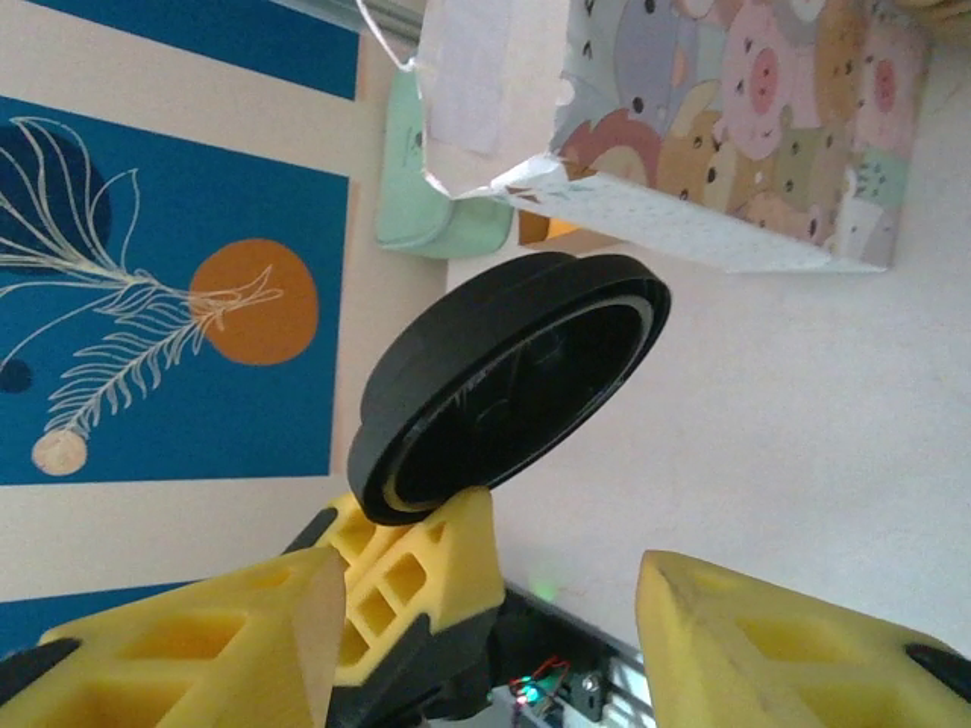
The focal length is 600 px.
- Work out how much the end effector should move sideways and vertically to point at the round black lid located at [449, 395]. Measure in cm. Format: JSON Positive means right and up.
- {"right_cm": -0.9, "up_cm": 1.0}
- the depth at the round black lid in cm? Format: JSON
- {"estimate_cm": 12.6}
